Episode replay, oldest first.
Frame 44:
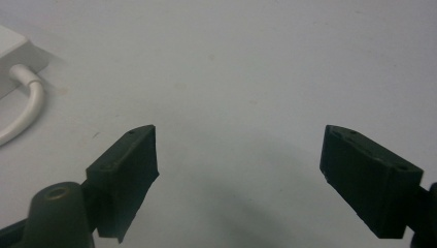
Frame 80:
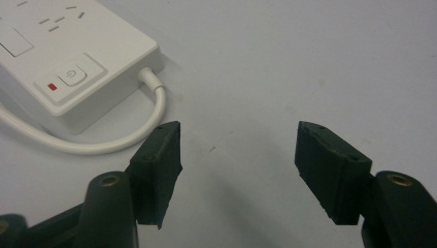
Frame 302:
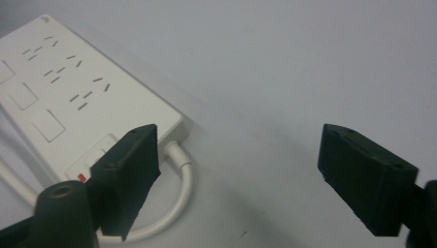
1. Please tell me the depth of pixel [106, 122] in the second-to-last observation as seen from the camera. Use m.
0.157
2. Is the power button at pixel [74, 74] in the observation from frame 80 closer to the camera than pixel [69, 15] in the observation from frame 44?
yes
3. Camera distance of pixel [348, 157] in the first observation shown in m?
0.080
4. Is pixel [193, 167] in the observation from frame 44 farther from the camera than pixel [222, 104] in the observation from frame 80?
no
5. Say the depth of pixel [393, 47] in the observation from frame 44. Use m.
0.229
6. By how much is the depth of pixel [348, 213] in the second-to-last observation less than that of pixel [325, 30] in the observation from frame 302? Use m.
0.154
